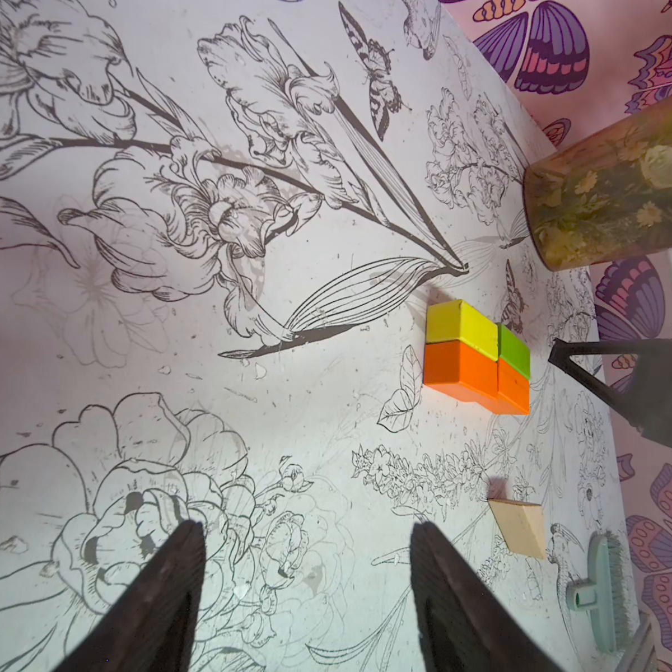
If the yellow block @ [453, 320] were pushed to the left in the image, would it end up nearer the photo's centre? yes
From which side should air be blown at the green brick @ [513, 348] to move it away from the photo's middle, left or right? left
